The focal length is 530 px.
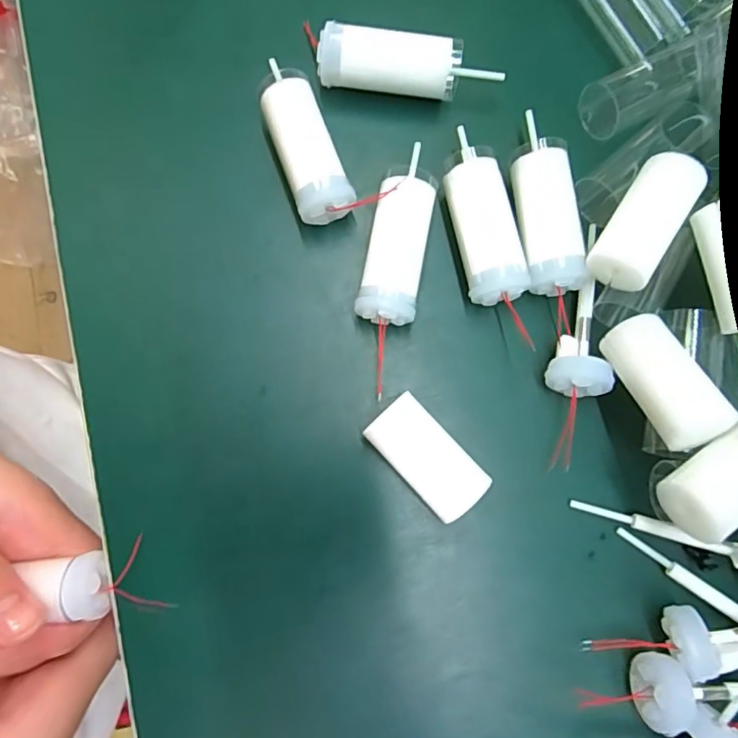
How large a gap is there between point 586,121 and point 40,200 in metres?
0.992

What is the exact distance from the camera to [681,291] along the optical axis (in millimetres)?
186

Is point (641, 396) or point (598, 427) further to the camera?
point (598, 427)

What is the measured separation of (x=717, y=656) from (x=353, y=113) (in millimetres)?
224

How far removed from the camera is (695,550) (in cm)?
17.6

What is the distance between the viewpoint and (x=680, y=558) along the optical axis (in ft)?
0.577

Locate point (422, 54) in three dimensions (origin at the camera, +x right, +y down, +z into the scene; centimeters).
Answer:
(2.0, -11.6, 19.7)

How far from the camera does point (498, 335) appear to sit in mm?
195

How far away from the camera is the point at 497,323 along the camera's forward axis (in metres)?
0.195

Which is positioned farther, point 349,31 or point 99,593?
point 349,31

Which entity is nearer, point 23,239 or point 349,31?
point 349,31

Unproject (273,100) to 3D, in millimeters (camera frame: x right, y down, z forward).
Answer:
(-34, -95, 189)

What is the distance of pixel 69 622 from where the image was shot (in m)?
0.173

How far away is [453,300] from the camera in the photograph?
19.5 centimetres

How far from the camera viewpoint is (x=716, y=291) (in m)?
0.186

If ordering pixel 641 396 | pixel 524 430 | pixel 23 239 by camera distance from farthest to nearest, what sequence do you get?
pixel 23 239
pixel 524 430
pixel 641 396

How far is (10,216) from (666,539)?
108.5cm

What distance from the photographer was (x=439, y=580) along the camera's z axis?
17.8 cm

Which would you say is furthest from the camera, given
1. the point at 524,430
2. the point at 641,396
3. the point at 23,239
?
the point at 23,239

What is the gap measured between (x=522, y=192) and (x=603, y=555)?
5.22 inches

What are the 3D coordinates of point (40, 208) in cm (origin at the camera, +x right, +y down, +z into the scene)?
(-56.9, -27.8, 92.2)

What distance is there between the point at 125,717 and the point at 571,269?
1.122 ft

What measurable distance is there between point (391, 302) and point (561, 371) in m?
0.061
